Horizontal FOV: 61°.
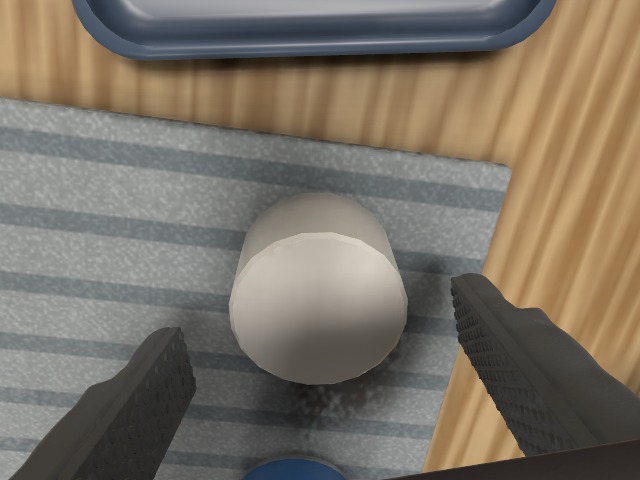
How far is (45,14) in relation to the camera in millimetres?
188

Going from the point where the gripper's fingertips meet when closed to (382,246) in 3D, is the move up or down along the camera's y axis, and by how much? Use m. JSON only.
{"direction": "up", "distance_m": 0.030}

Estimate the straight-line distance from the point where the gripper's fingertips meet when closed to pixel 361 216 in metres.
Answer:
0.046

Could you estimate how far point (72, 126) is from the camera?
0.197m

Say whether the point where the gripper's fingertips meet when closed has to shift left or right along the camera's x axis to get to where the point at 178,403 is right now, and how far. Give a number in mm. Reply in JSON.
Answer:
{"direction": "left", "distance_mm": 44}

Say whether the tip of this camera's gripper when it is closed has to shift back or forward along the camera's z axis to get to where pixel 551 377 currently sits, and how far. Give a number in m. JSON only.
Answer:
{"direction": "back", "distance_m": 0.077}

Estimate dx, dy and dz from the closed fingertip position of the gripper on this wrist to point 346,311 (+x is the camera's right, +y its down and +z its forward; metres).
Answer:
(0.009, -0.007, 0.003)

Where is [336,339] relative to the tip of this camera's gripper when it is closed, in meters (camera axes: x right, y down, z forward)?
(0.006, 0.003, 0.008)

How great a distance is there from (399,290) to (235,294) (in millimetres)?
55

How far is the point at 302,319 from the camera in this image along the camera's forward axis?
18.7 cm

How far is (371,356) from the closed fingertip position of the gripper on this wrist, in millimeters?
24

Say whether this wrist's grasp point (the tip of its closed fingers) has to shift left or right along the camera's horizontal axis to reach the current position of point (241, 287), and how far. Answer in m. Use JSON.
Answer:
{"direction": "left", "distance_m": 0.026}

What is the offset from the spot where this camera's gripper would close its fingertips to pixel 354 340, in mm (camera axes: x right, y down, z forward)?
(12, 4, 8)

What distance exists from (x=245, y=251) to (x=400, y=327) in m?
0.061

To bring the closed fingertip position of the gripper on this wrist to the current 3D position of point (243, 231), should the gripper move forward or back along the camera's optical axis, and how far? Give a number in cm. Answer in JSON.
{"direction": "forward", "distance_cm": 3.3}

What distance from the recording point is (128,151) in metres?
0.201

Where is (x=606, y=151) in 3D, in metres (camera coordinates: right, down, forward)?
(0.113, -0.035, 0.214)

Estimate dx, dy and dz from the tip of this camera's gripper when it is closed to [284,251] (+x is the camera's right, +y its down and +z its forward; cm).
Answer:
(-1.2, -2.8, -0.7)

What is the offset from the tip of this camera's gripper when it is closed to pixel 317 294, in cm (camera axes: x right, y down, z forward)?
(-0.1, -1.3, 0.0)

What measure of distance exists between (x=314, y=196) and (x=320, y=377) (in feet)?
0.220
